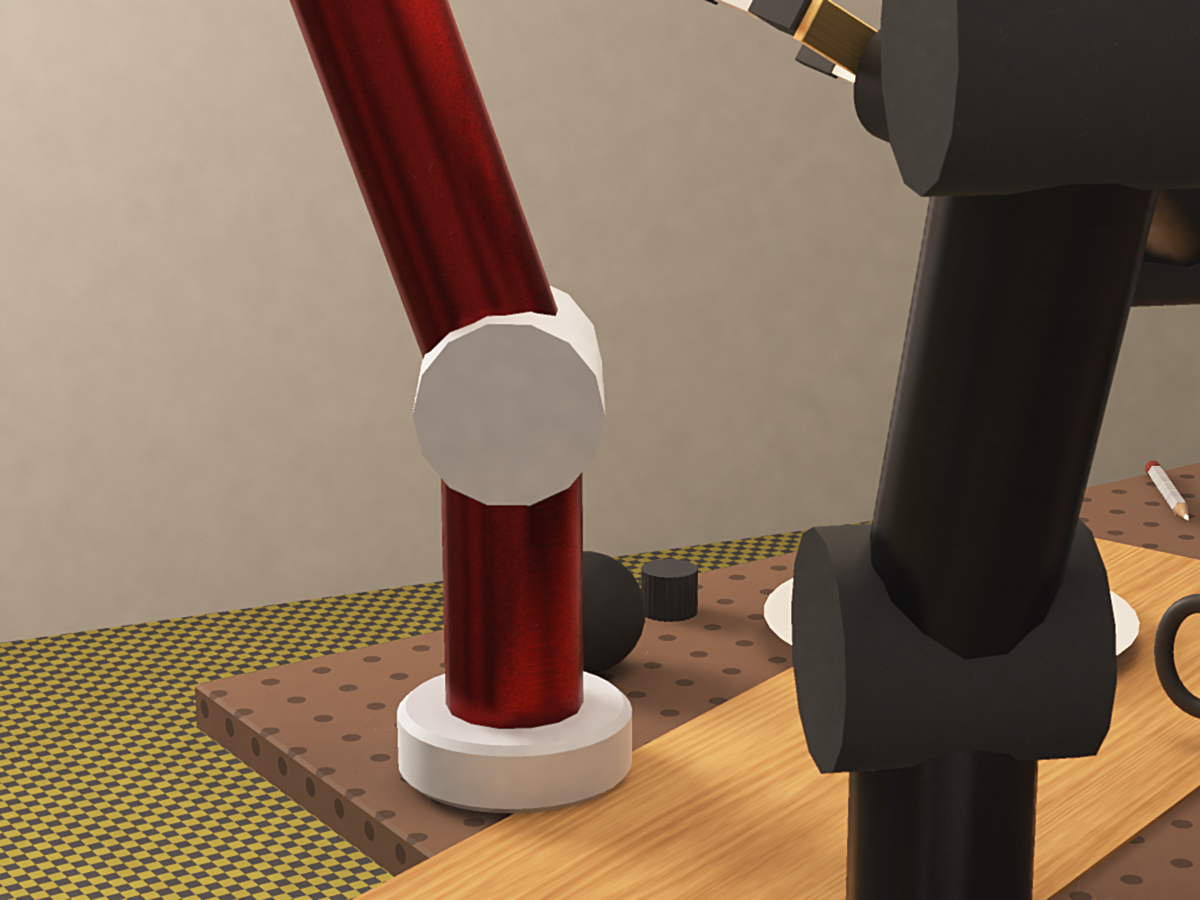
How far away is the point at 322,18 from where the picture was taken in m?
1.207

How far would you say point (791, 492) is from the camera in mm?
4397

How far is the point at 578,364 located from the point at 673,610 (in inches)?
13.58

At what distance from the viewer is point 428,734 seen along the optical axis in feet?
4.250

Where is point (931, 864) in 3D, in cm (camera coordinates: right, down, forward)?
(12.1, 15.2, 98.7)

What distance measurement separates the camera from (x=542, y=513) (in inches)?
50.07

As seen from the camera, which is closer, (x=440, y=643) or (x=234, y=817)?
(x=440, y=643)

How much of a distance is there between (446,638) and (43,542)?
8.886ft

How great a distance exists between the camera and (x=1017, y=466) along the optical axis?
2.927 feet

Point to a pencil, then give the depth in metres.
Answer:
[1167,489], 1.758 metres

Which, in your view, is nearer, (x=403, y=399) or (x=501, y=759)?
(x=501, y=759)

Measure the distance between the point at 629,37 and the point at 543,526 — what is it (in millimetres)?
2877

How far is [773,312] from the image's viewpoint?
4296 millimetres

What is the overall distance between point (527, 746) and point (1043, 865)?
9.72 inches

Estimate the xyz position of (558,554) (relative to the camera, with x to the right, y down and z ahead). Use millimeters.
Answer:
(-20, 50, 1282)

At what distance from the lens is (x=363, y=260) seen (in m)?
4.000

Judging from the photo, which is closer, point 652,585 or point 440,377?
point 440,377

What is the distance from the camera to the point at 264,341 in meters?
3.972
